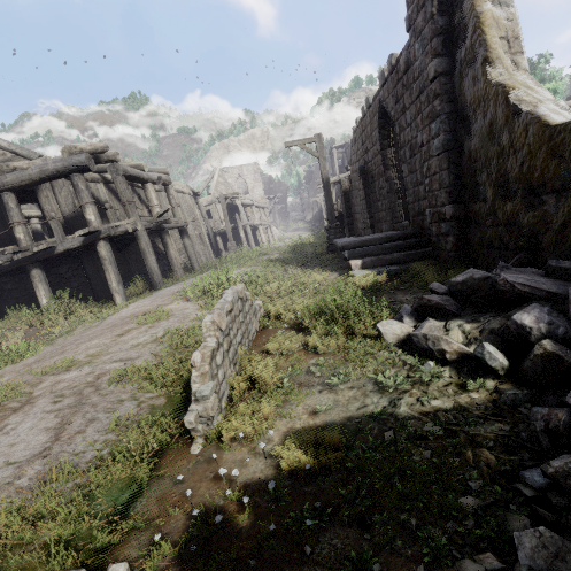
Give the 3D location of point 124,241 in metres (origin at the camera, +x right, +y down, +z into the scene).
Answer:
(-7.34, -1.98, 17.43)

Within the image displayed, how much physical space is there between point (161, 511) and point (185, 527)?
1.06 ft

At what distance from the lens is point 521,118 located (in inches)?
211

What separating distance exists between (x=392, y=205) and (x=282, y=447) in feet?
38.7

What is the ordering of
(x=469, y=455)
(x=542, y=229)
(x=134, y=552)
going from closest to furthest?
1. (x=134, y=552)
2. (x=469, y=455)
3. (x=542, y=229)

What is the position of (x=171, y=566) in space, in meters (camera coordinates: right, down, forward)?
(-0.76, 1.89, 2.47)

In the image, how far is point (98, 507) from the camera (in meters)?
2.76

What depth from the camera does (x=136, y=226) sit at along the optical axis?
45.2 feet

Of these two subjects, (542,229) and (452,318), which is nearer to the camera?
(452,318)

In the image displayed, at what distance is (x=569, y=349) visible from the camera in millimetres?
3158

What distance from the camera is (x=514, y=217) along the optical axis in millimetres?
5983

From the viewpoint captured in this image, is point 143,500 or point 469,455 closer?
point 469,455

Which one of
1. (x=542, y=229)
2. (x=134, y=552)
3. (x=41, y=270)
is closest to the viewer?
(x=134, y=552)

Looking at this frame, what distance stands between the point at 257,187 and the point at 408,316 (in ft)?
170

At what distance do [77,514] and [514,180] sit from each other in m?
6.92

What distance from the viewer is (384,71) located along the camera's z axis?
11085 millimetres

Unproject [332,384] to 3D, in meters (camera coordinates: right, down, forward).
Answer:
(0.55, 1.14, 4.19)

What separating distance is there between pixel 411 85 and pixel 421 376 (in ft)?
27.5

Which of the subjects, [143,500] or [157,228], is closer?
[143,500]

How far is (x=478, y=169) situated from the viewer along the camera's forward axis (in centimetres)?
679

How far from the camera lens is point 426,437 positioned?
311 centimetres

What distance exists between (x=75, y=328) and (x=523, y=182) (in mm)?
10326

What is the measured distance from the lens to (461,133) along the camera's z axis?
722 cm
